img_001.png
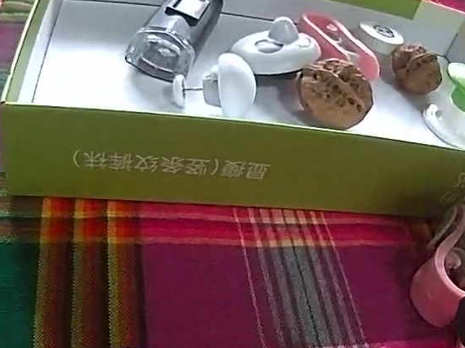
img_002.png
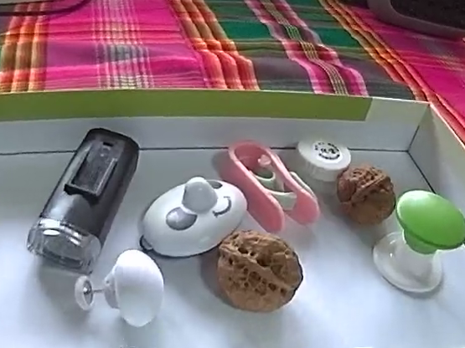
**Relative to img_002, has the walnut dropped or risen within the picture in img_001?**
Risen

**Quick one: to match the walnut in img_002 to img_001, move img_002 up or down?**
Up

